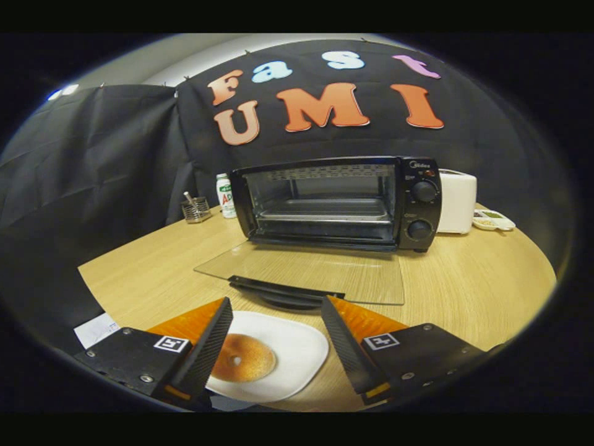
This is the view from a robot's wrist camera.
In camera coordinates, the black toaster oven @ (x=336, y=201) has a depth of 47.0 centimetres.
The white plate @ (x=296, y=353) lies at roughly 15.8 centimetres from the camera.
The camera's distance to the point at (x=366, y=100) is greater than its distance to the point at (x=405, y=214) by 38.5 centimetres.
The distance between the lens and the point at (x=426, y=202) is 25.5 centimetres.
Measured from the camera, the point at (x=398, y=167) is 26.2 centimetres away.
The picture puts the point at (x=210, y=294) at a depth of 27.5 centimetres.
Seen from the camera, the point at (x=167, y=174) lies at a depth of 97.5 centimetres.
